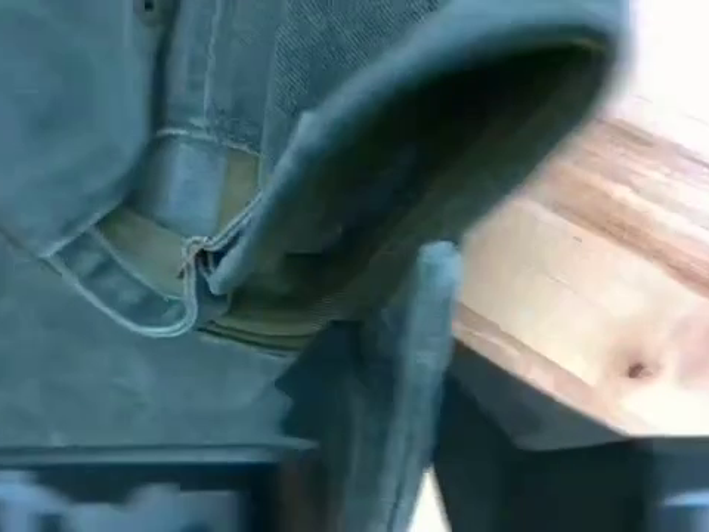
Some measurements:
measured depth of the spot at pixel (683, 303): 4.2 inches.
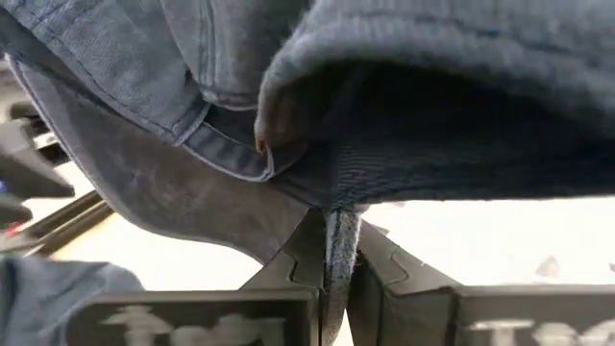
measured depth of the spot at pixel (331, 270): 2.9 inches.
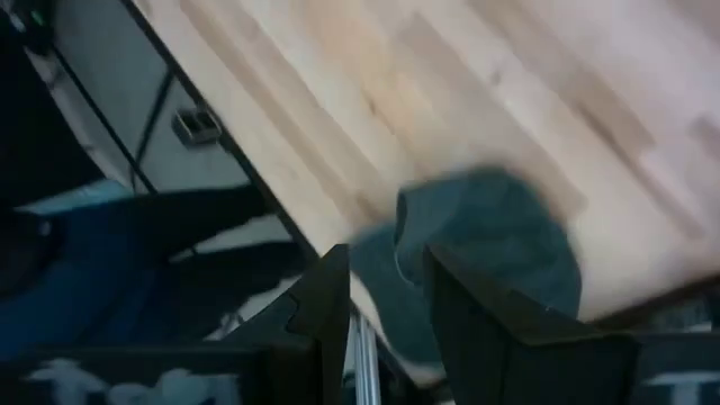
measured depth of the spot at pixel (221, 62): 18.2 inches.
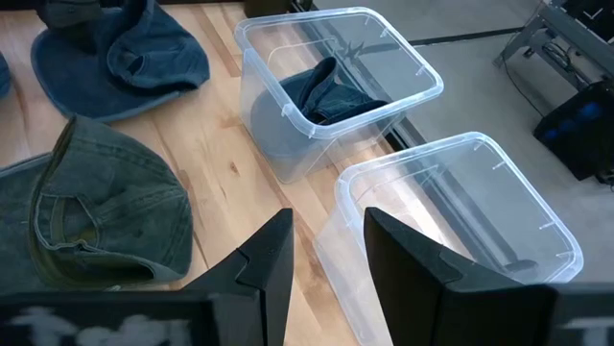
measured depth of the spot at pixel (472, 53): 104.0 inches.
